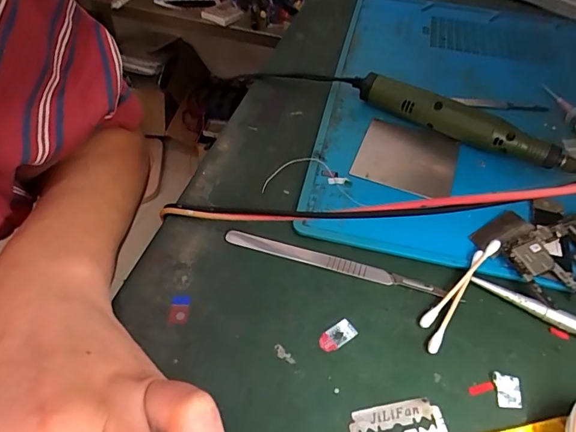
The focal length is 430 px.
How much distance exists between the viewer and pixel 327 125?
0.32 metres

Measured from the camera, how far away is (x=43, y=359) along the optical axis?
153 mm

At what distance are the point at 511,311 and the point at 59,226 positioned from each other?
244mm

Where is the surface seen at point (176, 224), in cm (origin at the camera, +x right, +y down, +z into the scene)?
(-6.8, 0.5, 26.0)

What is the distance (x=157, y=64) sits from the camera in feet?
4.40

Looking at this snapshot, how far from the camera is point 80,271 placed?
202 millimetres

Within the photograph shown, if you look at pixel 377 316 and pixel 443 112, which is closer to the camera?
pixel 377 316

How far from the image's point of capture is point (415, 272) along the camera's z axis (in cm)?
24.1

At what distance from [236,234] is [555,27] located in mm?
387

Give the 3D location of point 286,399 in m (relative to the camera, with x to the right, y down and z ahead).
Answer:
(-0.001, 0.084, 0.195)

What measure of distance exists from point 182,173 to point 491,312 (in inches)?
47.77

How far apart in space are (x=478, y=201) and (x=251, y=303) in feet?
0.40

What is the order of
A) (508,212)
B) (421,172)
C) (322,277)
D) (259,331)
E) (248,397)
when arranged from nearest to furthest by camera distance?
(248,397)
(259,331)
(322,277)
(508,212)
(421,172)

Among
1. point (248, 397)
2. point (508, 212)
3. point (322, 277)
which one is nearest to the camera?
point (248, 397)

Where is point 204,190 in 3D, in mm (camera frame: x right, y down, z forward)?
(-54, -17, 277)

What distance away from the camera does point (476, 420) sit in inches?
7.58

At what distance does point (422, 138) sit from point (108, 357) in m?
0.25

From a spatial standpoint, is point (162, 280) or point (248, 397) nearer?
point (248, 397)

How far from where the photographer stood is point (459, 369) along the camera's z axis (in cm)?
20.8

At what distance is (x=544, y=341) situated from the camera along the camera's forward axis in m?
0.22

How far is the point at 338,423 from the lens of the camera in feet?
0.62

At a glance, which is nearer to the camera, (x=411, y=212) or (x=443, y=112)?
(x=411, y=212)

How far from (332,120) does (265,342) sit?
182mm
